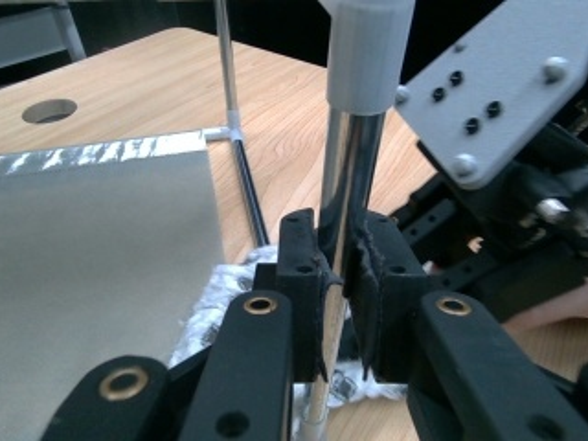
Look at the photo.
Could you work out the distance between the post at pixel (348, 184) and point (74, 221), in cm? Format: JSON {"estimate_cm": 25.3}
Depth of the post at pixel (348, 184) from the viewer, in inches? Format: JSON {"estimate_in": 3.2}
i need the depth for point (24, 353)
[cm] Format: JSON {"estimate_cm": 20.4}
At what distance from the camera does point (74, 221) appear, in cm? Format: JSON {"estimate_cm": 27.5}
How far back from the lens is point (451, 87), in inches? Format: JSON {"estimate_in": 5.0}
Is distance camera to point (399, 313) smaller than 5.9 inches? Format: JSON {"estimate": true}
